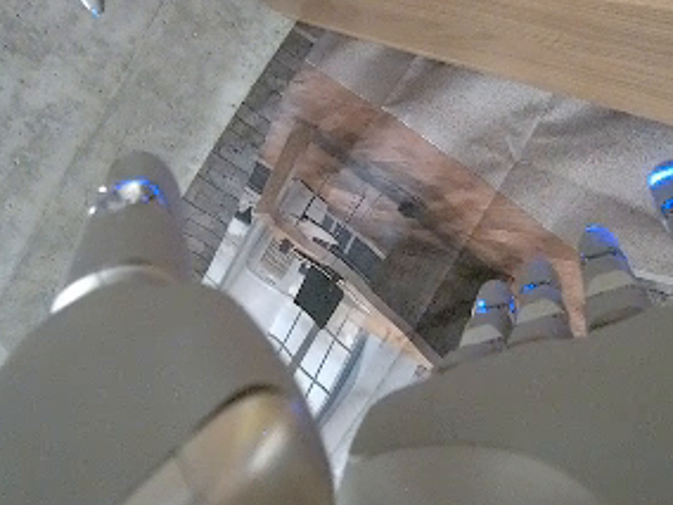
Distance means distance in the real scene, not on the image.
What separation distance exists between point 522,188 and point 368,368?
27.1 cm

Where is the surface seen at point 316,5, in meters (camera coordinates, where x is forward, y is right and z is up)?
(0.803, -0.029, 0.355)

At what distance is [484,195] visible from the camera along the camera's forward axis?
607 mm

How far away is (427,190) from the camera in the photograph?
2.179ft

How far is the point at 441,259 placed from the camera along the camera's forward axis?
62.3 centimetres

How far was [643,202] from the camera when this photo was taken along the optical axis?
47.8 centimetres

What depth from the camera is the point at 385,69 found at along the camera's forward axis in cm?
76.5

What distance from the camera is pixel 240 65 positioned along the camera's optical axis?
100.5 cm

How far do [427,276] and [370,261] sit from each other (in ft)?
0.31

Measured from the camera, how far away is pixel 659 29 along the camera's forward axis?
1.143 ft

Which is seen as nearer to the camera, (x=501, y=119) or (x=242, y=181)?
(x=501, y=119)

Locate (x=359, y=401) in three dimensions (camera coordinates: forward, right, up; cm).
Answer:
(64.8, 3.0, -16.3)

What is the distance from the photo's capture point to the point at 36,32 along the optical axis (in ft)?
2.68

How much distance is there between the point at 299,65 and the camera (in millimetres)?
906

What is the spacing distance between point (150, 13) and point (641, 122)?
0.77 meters

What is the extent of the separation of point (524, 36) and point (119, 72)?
690 millimetres

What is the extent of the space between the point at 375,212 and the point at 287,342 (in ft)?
0.70

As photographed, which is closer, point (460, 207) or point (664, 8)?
point (664, 8)

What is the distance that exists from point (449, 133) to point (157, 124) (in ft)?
1.85

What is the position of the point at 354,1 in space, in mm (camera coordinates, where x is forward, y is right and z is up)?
(680, 25, 309)

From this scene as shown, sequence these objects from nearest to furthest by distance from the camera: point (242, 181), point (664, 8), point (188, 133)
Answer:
point (664, 8) → point (242, 181) → point (188, 133)

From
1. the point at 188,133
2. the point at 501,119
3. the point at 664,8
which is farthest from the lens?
the point at 188,133

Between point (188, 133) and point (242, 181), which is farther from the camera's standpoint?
point (188, 133)
